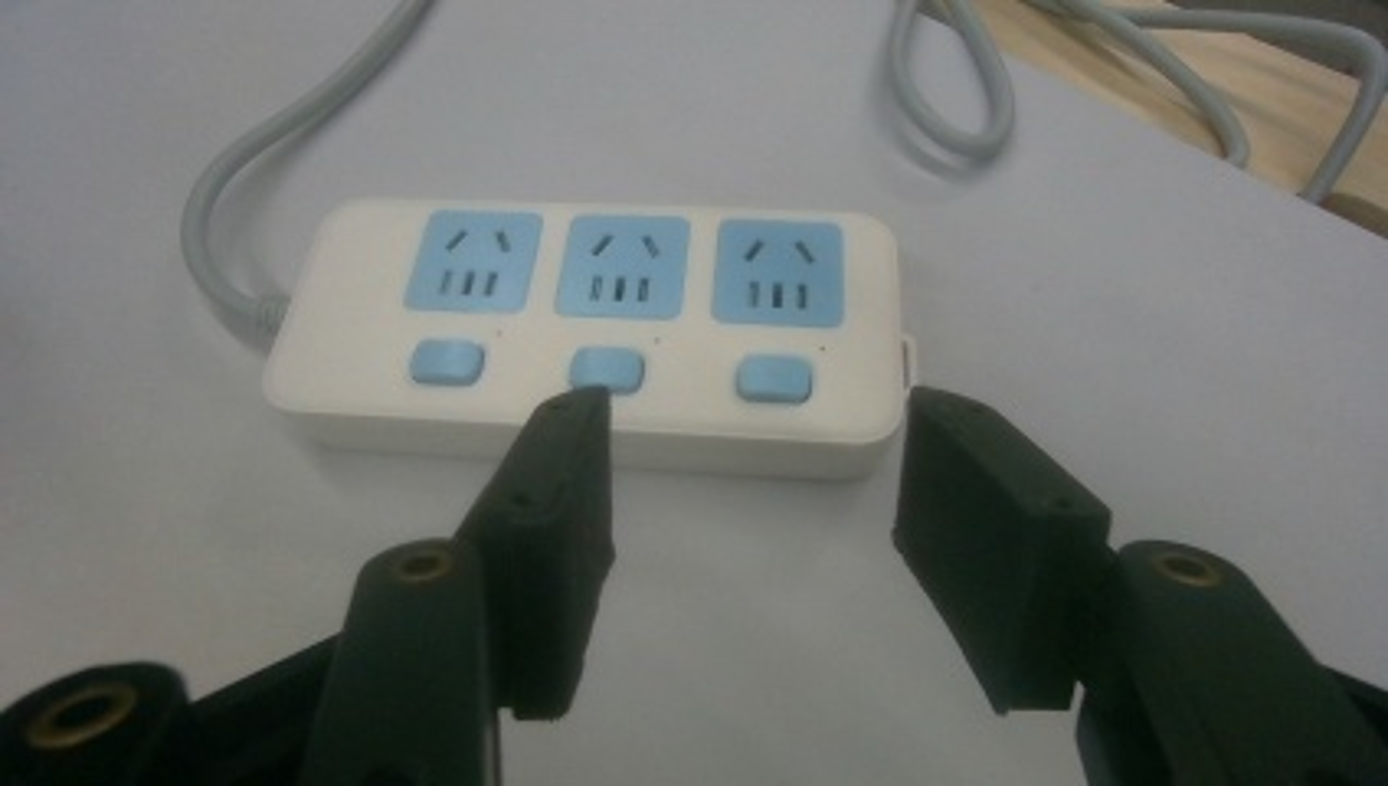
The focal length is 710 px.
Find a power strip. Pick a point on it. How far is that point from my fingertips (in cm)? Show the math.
Where the fingertips would meet: pixel (749, 434), depth ≈ 11.2 cm
Power strip: pixel (476, 306), depth ≈ 19.2 cm
Forward = object depth - fingertip depth = 19.2 - 11.2 = 8.0 cm
Right of the fingertips ≈ -6.7 cm
Down from the fingertips ≈ -3.0 cm
Total distance = √(forward² + right² + down²) = √(8.0² + (-6.7)² + (-3.0)²) = 10.9 cm
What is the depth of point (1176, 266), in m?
0.225
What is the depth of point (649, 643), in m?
0.181
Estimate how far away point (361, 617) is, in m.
0.062
